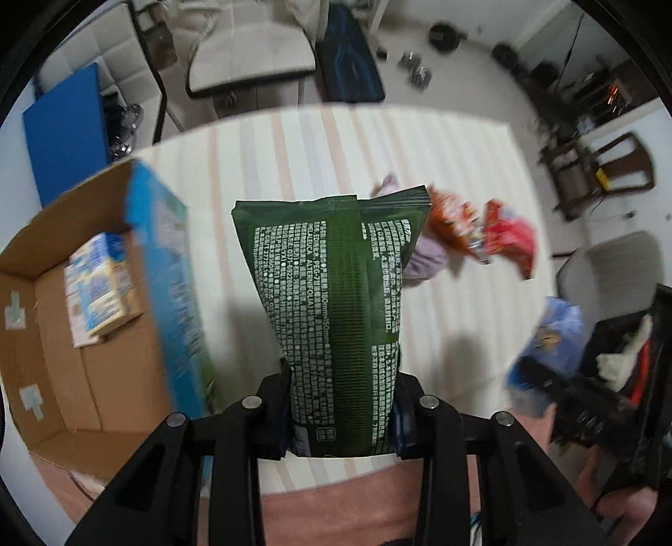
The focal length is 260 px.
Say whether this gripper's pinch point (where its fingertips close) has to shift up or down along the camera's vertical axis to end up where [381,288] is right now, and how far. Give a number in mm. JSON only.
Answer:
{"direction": "up", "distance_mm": 34}

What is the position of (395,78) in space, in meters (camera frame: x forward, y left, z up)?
(1.116, -0.342, 1.207)

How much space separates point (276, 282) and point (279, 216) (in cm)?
2.3

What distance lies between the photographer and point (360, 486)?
262 mm

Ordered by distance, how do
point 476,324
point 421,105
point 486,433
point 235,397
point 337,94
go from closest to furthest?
point 486,433, point 235,397, point 476,324, point 337,94, point 421,105

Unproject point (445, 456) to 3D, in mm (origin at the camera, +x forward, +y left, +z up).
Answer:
(51, -28, -44)

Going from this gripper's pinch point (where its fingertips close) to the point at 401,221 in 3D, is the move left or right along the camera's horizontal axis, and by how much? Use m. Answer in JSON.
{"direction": "right", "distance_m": 0.021}

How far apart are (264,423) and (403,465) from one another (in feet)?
0.99

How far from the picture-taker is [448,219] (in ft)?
0.82

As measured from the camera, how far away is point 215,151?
0.25 meters

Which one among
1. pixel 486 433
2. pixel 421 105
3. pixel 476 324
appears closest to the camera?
pixel 486 433

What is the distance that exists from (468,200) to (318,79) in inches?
48.81

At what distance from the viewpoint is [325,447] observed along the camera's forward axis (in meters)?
0.08

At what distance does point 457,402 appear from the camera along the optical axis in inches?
11.32

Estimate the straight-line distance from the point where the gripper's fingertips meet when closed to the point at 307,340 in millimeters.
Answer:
57

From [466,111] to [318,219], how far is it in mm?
1757

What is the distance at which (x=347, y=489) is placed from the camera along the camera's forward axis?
259mm

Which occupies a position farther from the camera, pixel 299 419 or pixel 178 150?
pixel 178 150

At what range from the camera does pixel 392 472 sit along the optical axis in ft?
0.89

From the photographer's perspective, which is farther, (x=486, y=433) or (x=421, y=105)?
(x=421, y=105)

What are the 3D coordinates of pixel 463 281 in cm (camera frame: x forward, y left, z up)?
(29.6, -15.9, 0.5)

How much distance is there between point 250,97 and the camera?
971 millimetres

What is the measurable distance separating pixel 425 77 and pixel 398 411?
1644mm

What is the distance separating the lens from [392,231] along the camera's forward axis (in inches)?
3.17

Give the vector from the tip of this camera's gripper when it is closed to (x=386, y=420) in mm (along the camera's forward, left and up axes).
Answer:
(-52, -17, -11)

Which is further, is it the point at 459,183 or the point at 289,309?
the point at 459,183

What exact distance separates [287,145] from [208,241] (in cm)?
14.2
